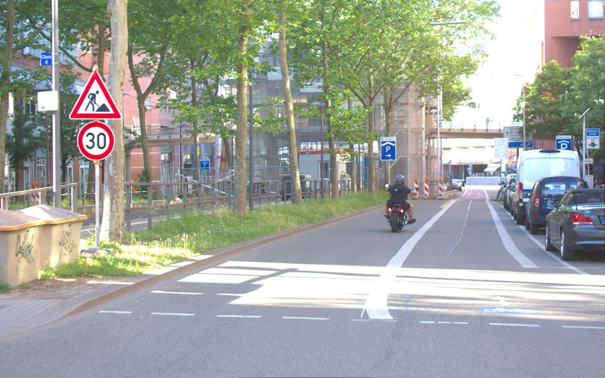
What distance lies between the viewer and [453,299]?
1383 centimetres

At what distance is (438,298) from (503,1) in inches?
2583

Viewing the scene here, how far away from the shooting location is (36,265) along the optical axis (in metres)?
13.7

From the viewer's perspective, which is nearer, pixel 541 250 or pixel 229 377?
pixel 229 377

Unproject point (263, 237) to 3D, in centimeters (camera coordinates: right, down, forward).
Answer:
(-83, 117, 2438)

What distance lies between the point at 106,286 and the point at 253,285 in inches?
82.7

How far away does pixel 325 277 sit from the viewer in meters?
16.6

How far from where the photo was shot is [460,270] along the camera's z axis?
59.1ft

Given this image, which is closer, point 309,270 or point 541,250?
point 309,270

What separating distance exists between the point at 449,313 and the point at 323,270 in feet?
18.4

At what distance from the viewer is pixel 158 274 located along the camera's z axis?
15.7 metres

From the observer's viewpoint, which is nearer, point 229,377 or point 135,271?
point 229,377

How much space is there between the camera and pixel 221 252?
19921mm

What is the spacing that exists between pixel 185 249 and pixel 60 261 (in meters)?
4.83

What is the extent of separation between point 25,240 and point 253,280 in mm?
3698

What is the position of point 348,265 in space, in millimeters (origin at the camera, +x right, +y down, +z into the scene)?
(841, 1390, 18812)

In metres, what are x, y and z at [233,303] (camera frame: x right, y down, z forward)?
(-0.81, 1.41, 12.92)

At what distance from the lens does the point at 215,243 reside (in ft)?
68.3

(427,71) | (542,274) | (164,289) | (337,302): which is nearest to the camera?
(337,302)

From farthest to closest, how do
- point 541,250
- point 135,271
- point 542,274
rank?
point 541,250 → point 542,274 → point 135,271

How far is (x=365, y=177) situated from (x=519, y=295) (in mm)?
53644

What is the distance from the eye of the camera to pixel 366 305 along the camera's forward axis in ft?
42.2

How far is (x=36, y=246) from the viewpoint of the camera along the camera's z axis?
13655mm
